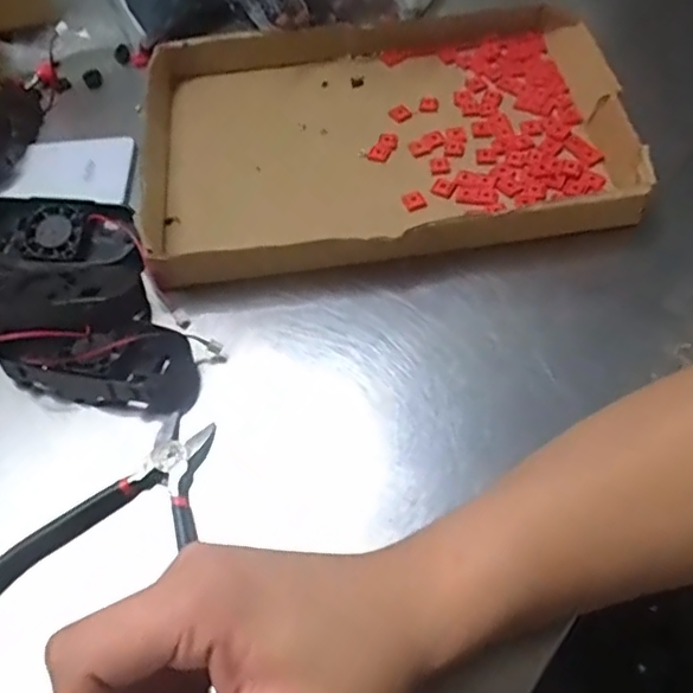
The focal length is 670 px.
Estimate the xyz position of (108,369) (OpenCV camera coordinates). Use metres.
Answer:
(-0.131, 0.012, 0.362)

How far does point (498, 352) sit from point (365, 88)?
252 millimetres

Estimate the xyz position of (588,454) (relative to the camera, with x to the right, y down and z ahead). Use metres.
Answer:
(0.102, 0.045, 0.288)

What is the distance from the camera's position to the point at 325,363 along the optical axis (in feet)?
1.254

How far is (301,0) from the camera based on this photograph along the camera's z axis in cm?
51.6

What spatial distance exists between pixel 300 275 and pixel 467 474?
153 millimetres

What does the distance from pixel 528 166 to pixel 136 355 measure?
0.282 m

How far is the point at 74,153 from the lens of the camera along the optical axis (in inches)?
19.04

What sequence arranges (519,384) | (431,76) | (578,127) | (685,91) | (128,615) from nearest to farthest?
(128,615), (519,384), (578,127), (431,76), (685,91)

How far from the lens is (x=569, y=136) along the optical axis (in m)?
0.461

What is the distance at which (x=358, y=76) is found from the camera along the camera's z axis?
0.519 metres

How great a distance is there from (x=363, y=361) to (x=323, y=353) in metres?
0.023

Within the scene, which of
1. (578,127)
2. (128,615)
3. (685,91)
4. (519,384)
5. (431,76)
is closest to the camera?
(128,615)

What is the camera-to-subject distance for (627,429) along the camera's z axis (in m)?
0.295

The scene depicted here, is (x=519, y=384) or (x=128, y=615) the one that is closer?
(x=128, y=615)

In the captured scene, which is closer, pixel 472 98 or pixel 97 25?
pixel 472 98

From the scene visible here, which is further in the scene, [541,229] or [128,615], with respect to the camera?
[541,229]

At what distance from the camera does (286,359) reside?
38.7 cm

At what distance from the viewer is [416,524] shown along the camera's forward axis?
0.328 meters

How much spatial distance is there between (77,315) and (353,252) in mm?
164

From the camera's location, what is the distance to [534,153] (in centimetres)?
45.5

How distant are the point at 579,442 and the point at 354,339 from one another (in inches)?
5.52

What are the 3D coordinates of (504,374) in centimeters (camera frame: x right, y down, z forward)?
(8.7, 1.6, 37.6)
